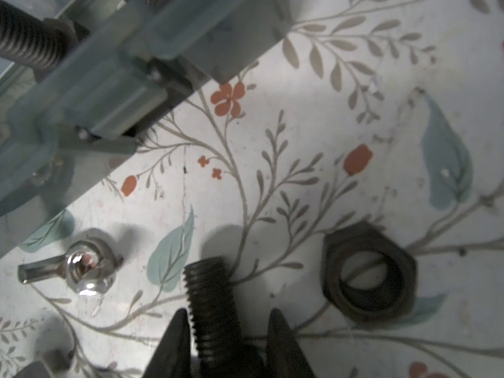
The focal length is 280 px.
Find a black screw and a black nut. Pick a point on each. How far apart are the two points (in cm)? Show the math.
Black screw: at (212, 305), depth ~ 8.8 cm
Black nut: at (377, 305), depth ~ 8.0 cm
Gap in the image plane ~ 4.8 cm
Depth gap = 8.8 - 8.0 = 0.8 cm
Total distance = sqrt(gap in the image plane**2 + depth gap**2) = sqrt(4.8**2 + 0.8**2) = 4.9 cm
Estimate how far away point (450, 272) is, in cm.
8.3
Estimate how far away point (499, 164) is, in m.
0.079
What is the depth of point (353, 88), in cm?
8.9
